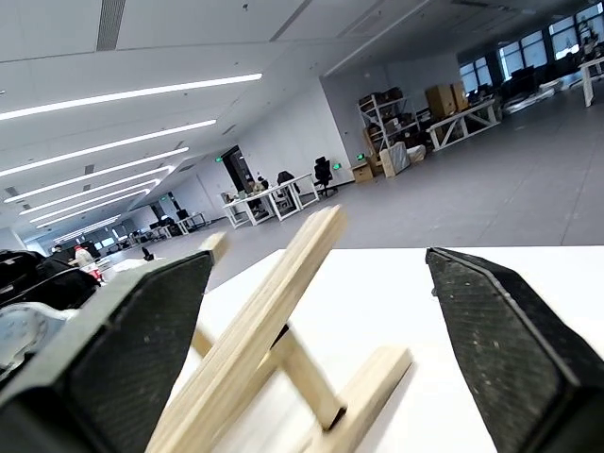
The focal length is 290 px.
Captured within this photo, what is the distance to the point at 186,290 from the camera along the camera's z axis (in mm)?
82

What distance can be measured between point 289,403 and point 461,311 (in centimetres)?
31.1

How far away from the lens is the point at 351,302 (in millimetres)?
482

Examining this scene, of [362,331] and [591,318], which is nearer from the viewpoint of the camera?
[591,318]

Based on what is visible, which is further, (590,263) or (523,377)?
(590,263)

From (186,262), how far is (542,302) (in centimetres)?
8.8

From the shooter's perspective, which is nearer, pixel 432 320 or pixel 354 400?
pixel 354 400

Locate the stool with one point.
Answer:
[256,350]

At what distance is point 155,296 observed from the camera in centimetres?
6.8

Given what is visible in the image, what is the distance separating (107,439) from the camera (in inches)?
2.11

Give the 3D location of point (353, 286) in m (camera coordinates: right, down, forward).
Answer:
(0.074, 0.085, 0.530)

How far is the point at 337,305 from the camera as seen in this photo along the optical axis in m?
0.492

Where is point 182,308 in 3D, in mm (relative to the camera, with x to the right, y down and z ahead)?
(-37, 19, 80)

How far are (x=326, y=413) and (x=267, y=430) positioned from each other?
0.328 feet

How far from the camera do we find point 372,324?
15.98 inches

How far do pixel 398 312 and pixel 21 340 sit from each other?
1.327 ft

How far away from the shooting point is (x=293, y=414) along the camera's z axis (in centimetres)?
31.3

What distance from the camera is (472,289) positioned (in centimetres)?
7.4
